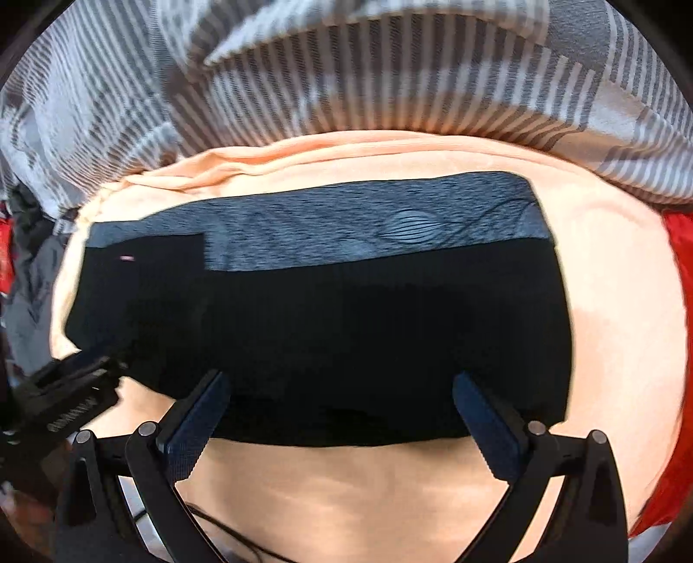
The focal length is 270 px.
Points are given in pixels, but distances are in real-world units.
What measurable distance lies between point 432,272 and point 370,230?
0.160 ft

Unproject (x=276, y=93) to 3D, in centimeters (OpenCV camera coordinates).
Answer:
(-5.5, -17.4, 17.3)

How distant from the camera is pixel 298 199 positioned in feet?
0.614

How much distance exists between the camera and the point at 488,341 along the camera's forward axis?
0.492 ft

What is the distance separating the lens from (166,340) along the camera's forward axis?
22.6 centimetres

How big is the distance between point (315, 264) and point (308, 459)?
14.9cm

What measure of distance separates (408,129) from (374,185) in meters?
0.082

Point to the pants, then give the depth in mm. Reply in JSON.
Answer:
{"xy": [325, 329], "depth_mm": 181}

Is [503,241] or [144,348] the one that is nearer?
[503,241]

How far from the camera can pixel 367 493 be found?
0.543ft

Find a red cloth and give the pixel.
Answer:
[684, 269]

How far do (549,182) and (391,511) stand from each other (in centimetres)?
31.4

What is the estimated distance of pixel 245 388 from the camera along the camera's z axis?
7.67 inches

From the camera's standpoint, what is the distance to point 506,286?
151mm

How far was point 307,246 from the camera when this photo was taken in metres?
0.181

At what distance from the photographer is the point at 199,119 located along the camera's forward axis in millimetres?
201

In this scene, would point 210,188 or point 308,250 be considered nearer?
point 308,250

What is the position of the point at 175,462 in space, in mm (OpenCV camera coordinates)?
(-53, 51, 61)

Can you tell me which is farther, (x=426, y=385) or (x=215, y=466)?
(x=215, y=466)
